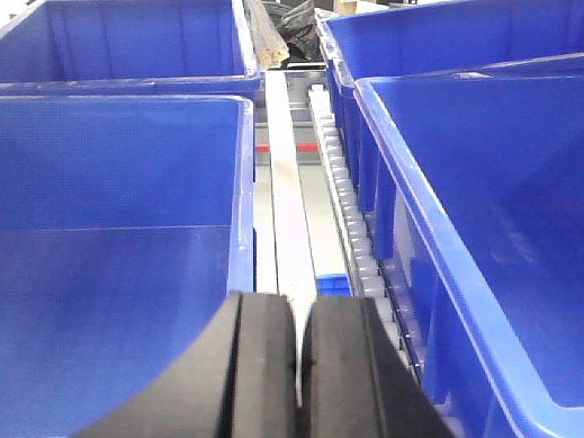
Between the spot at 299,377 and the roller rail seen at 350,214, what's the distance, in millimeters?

608 millimeters

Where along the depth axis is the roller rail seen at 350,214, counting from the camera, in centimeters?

69.9 centimeters

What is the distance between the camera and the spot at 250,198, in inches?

16.5 inches

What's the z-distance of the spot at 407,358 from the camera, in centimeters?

48.7 centimeters

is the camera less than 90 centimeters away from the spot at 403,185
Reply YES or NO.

YES

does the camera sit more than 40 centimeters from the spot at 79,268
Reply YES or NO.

YES

